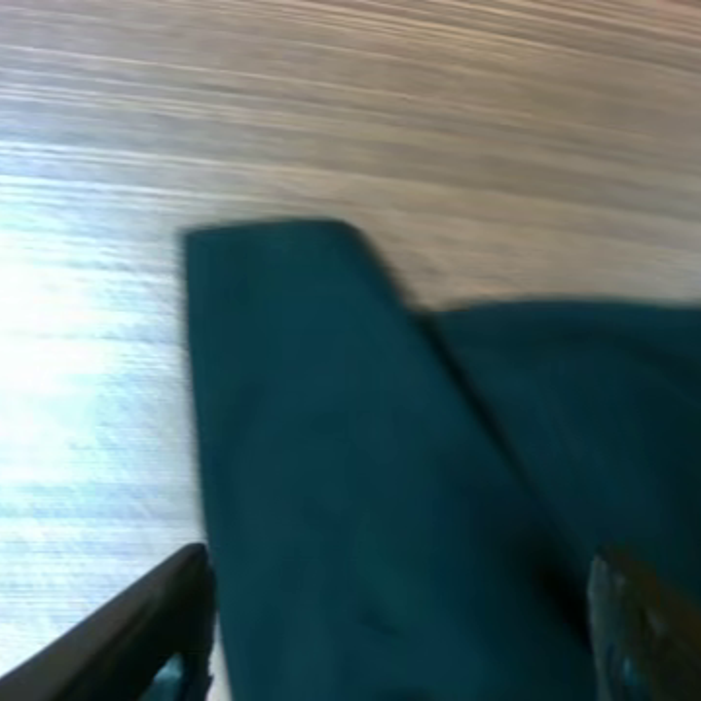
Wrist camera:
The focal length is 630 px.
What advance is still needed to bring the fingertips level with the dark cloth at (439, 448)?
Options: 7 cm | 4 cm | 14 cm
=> 14 cm
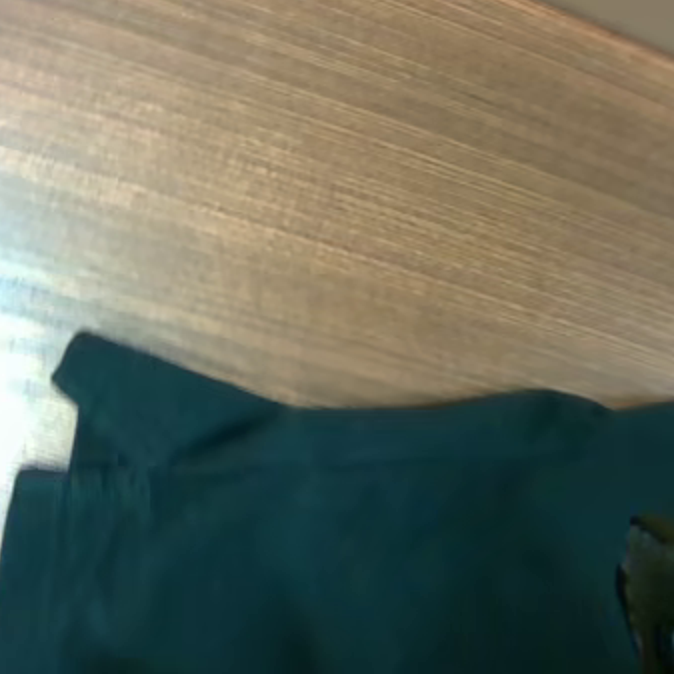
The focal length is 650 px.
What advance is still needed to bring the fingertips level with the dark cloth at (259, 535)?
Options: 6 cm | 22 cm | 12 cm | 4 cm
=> 12 cm
